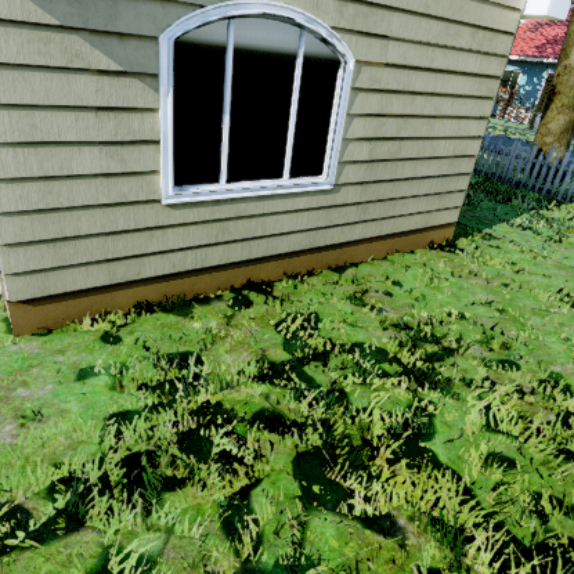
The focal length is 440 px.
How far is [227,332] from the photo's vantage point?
162 inches

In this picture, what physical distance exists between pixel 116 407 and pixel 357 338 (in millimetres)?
2253

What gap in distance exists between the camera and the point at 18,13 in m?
2.74

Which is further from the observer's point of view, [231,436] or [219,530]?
[231,436]

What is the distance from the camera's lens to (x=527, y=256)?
6.81 metres

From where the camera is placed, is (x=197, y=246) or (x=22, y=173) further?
(x=197, y=246)

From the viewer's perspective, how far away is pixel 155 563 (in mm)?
2241

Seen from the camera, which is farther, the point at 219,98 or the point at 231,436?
the point at 219,98

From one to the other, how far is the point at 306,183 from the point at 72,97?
7.81 feet

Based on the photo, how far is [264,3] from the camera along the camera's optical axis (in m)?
3.62

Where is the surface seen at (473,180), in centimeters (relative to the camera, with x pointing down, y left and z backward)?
(-262, -456, -1100)

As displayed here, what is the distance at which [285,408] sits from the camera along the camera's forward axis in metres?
3.33

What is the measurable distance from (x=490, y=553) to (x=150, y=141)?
3.68 meters

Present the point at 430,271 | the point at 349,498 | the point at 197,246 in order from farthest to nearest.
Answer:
1. the point at 430,271
2. the point at 197,246
3. the point at 349,498

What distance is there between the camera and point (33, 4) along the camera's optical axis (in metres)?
2.77

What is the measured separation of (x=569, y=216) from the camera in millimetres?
9266

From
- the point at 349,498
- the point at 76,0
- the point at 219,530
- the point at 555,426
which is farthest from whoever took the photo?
the point at 555,426

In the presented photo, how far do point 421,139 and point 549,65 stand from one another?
3010 centimetres

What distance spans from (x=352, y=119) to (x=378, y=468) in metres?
3.48

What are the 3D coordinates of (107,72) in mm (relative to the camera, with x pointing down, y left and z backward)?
(-1572, 1323, -3194)

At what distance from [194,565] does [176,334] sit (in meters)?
2.17

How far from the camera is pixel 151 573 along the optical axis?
2.20m

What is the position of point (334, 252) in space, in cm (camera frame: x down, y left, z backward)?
(-43, -57, -553)
